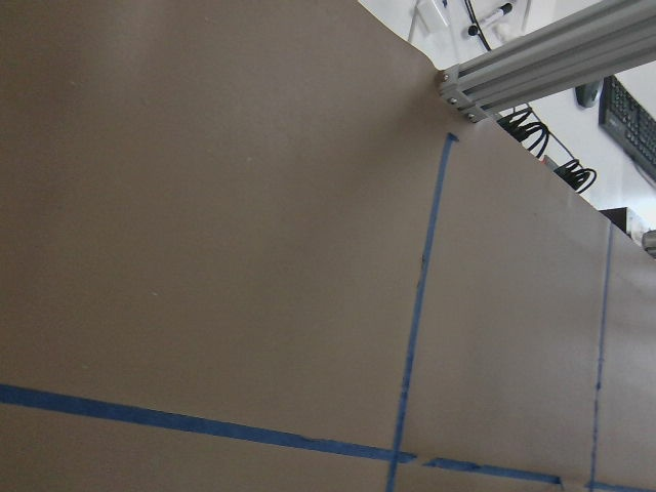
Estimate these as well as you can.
The distance from the camera to the spot at pixel (x=565, y=228) is 675mm.
The camera sees the spot at pixel (x=235, y=287) at a depth of 361mm.
Of the spot at pixel (x=220, y=331) and the spot at pixel (x=99, y=402), the camera is closer to the spot at pixel (x=99, y=402).
Between the spot at pixel (x=15, y=268) and the spot at pixel (x=323, y=192), the nearer to the camera turns out to be the spot at pixel (x=15, y=268).
Relative to the camera, the spot at pixel (x=28, y=43) sits at a depth of 290mm.
Measured point to point, the spot at pixel (x=15, y=268) and the spot at pixel (x=235, y=287) are 141mm apart.
